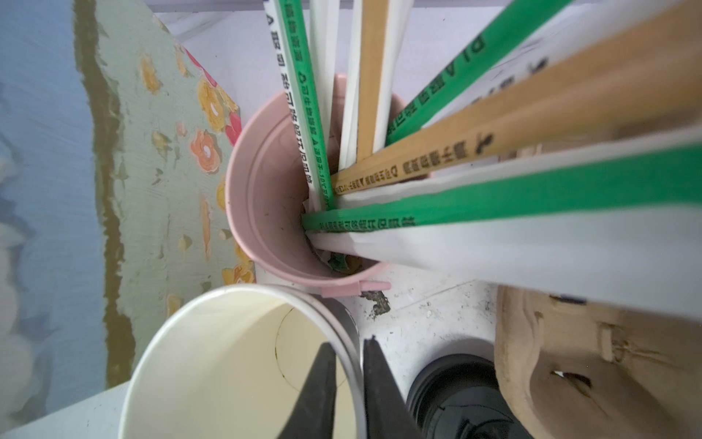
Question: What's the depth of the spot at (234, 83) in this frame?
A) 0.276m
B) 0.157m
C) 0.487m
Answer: A)

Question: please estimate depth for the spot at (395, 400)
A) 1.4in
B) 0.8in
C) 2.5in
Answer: C)

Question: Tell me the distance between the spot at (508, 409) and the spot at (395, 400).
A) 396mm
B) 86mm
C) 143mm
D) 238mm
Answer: C)

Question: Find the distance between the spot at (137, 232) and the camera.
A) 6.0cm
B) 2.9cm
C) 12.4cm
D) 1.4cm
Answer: C)

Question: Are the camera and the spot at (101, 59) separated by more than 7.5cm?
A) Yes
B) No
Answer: A)

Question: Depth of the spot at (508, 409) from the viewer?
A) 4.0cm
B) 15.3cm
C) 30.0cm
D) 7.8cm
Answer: B)

